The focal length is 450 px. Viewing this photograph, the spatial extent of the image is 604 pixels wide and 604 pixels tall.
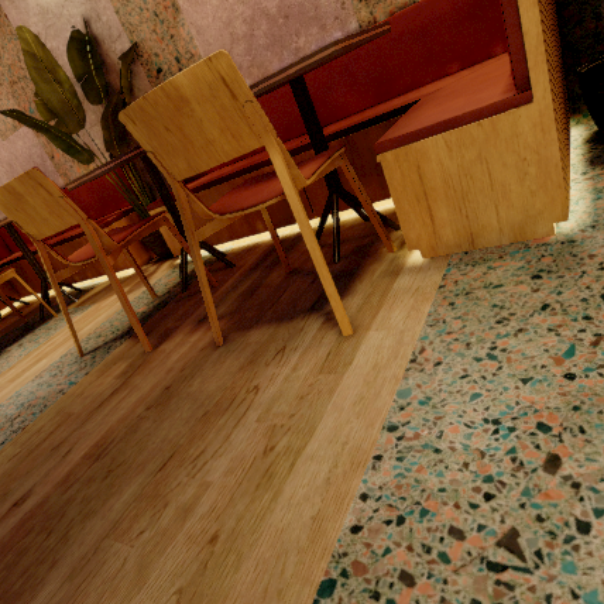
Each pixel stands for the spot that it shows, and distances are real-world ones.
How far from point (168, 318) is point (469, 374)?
1577mm

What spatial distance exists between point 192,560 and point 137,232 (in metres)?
1.53

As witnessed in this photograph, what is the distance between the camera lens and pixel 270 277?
2.17 m

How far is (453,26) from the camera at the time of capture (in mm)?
2254

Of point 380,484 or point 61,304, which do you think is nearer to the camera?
point 380,484

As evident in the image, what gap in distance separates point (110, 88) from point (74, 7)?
524mm

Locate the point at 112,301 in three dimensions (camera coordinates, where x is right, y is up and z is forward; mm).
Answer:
(-1316, 1, 3008)

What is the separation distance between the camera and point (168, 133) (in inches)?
53.0

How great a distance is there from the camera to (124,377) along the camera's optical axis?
1.79m

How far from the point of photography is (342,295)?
1.69 m

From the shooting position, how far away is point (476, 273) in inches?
57.5

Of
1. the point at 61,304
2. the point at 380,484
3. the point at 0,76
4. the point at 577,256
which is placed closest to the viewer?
the point at 380,484

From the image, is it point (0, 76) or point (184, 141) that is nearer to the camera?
point (184, 141)

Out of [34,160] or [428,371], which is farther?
[34,160]

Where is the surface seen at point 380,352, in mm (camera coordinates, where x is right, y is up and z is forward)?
(211, -142, 1272)

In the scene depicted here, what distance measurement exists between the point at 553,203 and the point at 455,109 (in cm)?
41

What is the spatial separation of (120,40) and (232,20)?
91cm

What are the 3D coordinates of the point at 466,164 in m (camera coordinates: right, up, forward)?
(0.50, 0.42, 1.47)

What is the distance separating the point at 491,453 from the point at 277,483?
1.43 ft

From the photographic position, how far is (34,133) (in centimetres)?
391

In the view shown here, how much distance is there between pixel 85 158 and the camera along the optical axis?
3.21m

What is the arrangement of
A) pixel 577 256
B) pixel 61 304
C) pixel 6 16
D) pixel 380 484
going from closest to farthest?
pixel 380 484, pixel 577 256, pixel 61 304, pixel 6 16

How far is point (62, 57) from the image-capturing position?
3.36 meters
